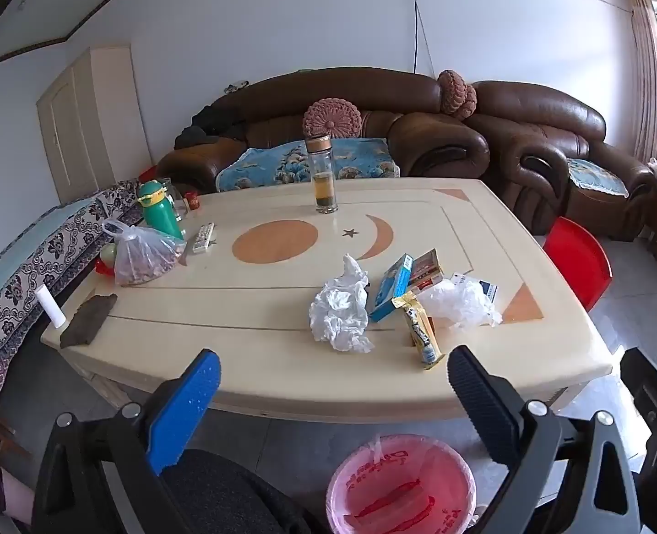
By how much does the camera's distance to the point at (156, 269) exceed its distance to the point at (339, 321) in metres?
0.20 m.
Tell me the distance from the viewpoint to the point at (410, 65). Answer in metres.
1.60 m.
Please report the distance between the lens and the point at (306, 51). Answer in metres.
1.62 m.
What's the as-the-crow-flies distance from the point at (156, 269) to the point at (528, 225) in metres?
1.75 m.
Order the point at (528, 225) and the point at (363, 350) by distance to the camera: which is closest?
The point at (363, 350).
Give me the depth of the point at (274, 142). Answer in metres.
1.71 m.
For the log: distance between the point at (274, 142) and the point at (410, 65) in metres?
1.14 m.
